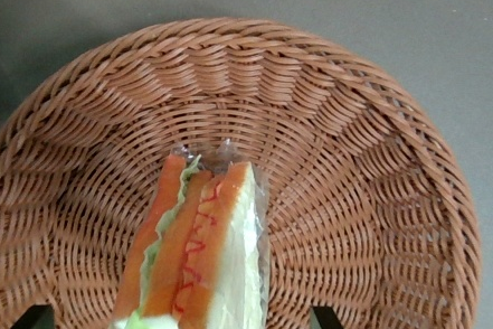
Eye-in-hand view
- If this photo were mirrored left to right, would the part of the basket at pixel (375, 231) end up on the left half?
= yes
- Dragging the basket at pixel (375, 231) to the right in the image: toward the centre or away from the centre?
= away from the centre
